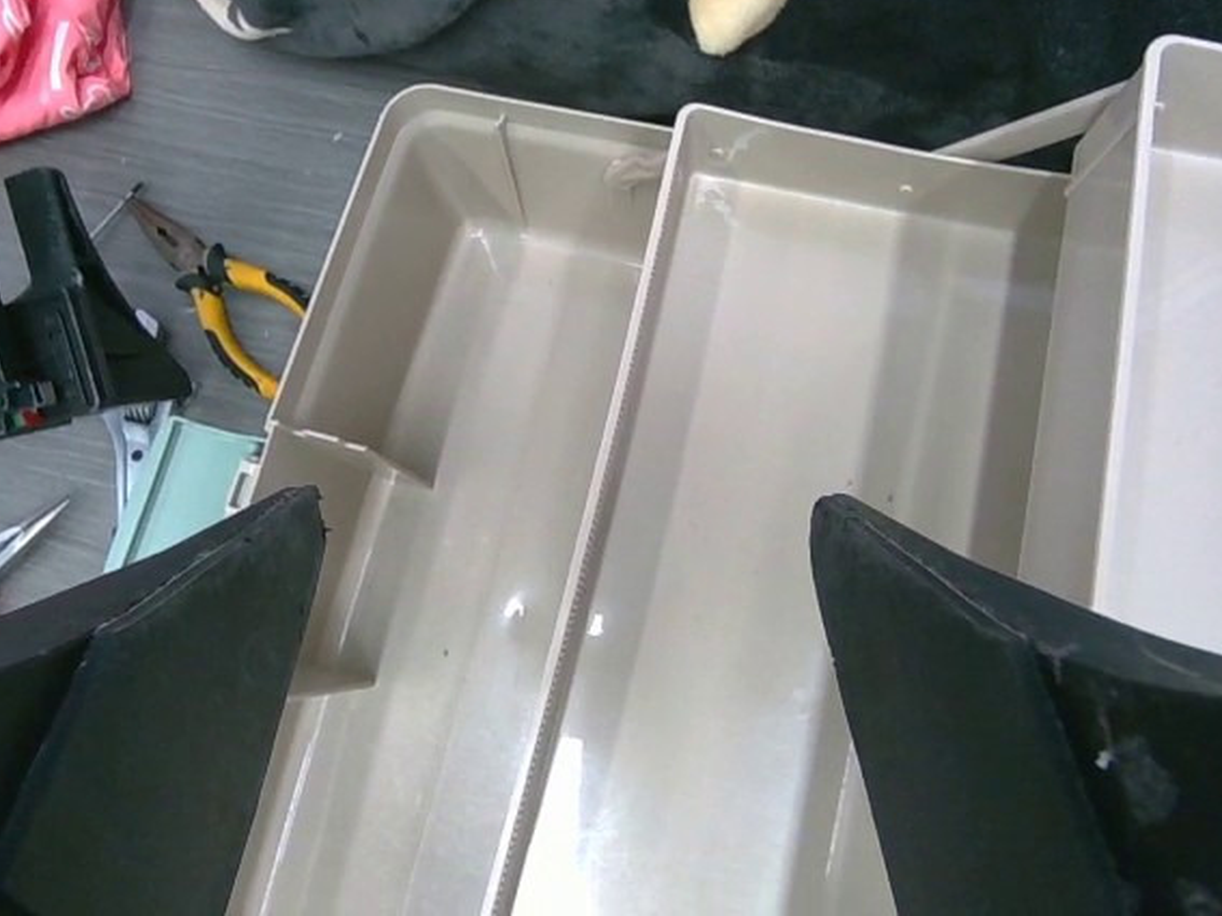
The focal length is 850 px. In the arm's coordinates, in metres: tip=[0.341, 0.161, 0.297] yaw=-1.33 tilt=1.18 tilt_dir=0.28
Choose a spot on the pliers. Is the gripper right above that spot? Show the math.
Pliers: at (210, 270)
Where the gripper would land: (602, 589)
Error right in the picture ≈ -0.221 m
Error up in the picture ≈ 0.183 m
Picture right, in the arm's axes = (cos(yaw), sin(yaw)) = (cos(-1.33), sin(-1.33)) = (0.238, -0.971)
Picture up, in the arm's axes = (-sin(yaw), cos(yaw)) = (0.971, 0.238)
Move = error right · picture right + error up · picture up = -0.221 · (0.238, -0.971) + 0.183 · (0.971, 0.238) = (0.125, 0.258) m
New position = tip + move = (0.341, 0.161) + (0.125, 0.258) = (0.466, 0.419) m
Distance to move = √(0.125² + 0.258²) = 0.287 m
Lined up (within 0.02 m)? 0.287 ≥ 0.02, so no
